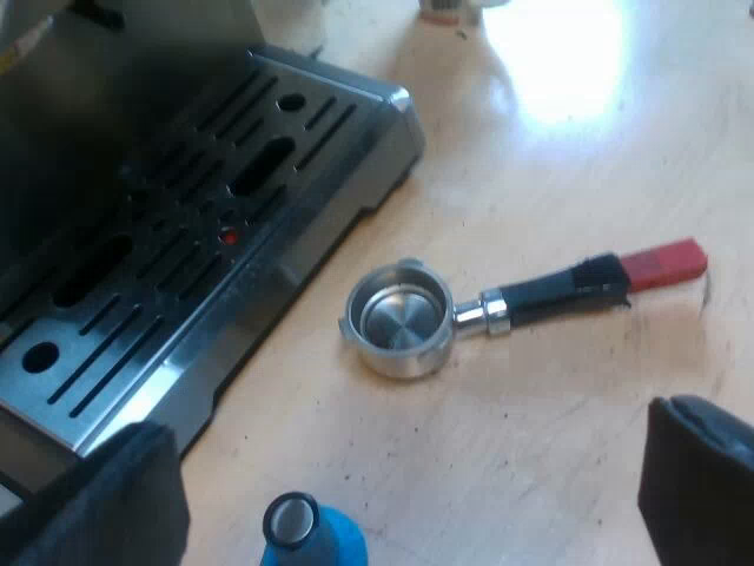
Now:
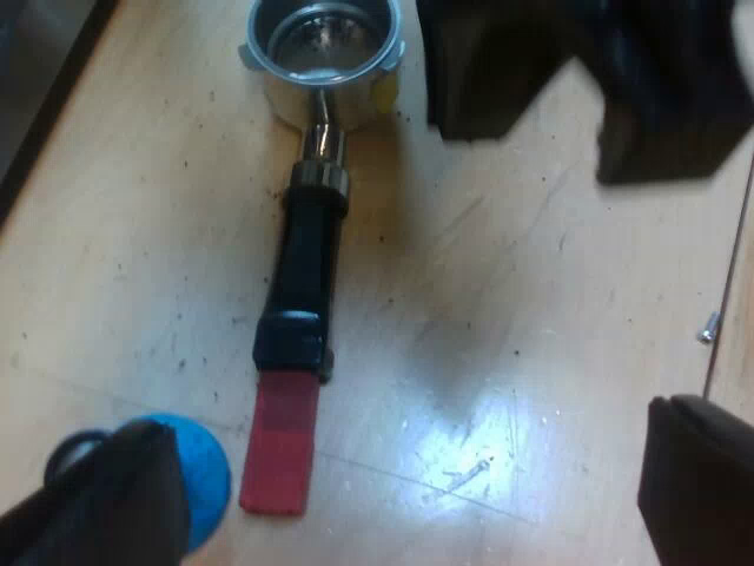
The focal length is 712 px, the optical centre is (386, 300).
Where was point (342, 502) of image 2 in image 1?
out of view
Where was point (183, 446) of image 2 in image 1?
[341, 531]
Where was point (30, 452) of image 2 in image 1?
[232, 518]
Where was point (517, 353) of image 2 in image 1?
[601, 522]
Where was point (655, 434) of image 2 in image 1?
on the gripper
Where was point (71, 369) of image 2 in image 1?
[271, 466]
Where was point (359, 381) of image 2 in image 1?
[473, 517]
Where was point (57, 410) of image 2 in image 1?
[256, 493]
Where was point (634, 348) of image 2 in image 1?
hidden
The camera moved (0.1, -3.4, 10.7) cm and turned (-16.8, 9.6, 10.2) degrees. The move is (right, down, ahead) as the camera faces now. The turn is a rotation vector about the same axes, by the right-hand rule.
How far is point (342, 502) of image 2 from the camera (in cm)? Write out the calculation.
Match in image 1: out of view, so can't triangulate
Depth ≈ 25.9 cm
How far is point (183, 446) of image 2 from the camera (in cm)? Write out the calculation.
Match in image 1: (341, 531)
Lens distortion: small
Without the rotation = (341, 531) rotated by (16.8, -9.6, -10.2) degrees = (247, 332)
Shift in y = 332 - 446 = -114 px
Pixels from centre = 332 - 300 = 32 px
Depth = (focal length * move down - pixels from centre * move ahead) / shift = (712 * (-3.4) - 32 * 10.7) / (-114) = (-2420.8 - 342.4) / (-114) = -2763.2 / (-114) = 24.2 cm
